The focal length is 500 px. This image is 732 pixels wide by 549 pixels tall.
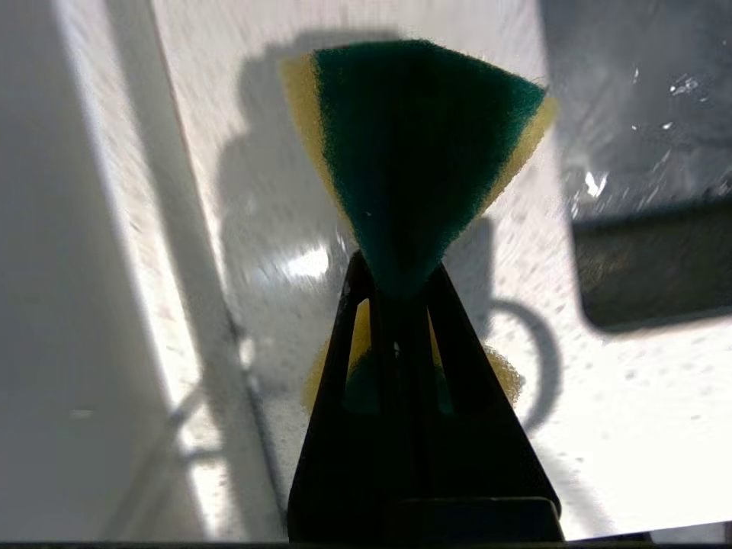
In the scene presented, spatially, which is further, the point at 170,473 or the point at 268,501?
the point at 268,501

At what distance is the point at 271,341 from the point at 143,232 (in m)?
0.075

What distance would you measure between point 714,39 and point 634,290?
11.3 centimetres

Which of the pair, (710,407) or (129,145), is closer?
(129,145)

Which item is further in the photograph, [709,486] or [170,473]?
[709,486]

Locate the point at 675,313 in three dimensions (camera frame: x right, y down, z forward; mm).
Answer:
(136, 17, 221)

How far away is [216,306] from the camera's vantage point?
0.213 m

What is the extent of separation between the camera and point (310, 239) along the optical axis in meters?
0.215

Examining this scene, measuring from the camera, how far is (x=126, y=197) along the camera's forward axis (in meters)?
0.178

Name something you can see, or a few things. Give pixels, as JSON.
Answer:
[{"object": "pinched sponge", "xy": [415, 146]}]

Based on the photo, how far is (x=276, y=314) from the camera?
0.730 feet

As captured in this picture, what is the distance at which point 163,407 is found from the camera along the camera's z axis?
18.7cm

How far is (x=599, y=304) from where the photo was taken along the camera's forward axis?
0.222 meters

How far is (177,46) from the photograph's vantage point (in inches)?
7.82

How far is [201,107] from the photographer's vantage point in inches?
8.06

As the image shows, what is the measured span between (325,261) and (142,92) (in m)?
0.098

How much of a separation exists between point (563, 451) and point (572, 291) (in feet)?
0.250

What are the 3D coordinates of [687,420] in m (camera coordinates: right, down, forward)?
(0.144, 0.066, 0.224)
